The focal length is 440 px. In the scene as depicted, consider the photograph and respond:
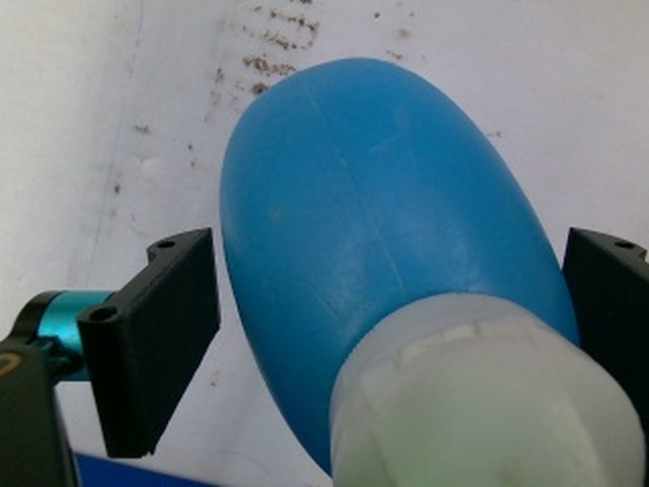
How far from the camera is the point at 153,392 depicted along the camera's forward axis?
0.254 feet

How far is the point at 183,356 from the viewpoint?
90 millimetres

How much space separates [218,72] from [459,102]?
119mm

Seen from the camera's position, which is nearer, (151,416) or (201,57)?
(151,416)

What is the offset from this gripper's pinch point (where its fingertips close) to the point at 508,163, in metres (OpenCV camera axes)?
(0.080, -0.050, 0.113)

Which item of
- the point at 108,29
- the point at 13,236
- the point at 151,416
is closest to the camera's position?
the point at 151,416

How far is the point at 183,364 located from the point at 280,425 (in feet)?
0.599

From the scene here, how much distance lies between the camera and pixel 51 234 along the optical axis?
22.6 centimetres

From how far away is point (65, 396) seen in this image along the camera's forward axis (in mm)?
246

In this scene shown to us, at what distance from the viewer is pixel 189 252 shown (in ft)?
0.318

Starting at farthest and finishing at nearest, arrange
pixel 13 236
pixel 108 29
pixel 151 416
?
1. pixel 13 236
2. pixel 108 29
3. pixel 151 416

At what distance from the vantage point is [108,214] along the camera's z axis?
22.5 cm

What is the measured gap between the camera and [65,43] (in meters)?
0.206

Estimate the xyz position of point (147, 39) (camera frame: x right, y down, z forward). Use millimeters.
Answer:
(-82, -94, 207)

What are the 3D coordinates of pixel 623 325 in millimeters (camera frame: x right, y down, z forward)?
(58, 16, 81)

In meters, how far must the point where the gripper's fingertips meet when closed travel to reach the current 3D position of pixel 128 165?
0.161

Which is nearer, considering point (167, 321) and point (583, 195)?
point (167, 321)

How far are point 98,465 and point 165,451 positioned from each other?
3.5cm

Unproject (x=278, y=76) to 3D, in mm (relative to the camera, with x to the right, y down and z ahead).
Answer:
(-22, -80, 213)

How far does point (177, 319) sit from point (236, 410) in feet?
0.599

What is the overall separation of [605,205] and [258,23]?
0.204 m

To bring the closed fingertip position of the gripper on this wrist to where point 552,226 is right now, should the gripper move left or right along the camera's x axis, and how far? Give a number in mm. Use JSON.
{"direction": "right", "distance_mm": 109}

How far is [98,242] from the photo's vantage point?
0.228 m

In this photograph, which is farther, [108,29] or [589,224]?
[589,224]

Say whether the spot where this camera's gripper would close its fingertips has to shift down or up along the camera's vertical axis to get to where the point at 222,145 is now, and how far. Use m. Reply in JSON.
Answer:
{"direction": "up", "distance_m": 0.056}

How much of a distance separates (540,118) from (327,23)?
118 millimetres

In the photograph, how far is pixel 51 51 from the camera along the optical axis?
20.7 centimetres
